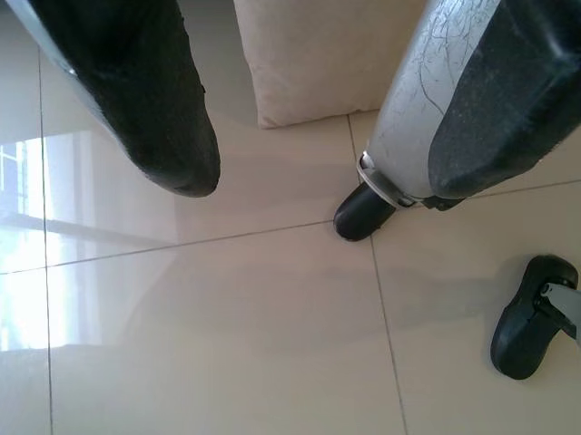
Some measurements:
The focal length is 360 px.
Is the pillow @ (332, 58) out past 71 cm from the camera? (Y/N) N
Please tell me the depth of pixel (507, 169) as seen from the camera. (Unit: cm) 7.5 cm
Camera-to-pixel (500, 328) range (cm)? 58.1 cm
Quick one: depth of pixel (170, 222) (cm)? 66.0 cm
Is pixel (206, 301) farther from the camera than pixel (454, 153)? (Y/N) Y
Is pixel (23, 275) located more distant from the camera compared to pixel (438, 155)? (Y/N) Y
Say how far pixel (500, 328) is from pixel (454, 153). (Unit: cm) 60.6 cm
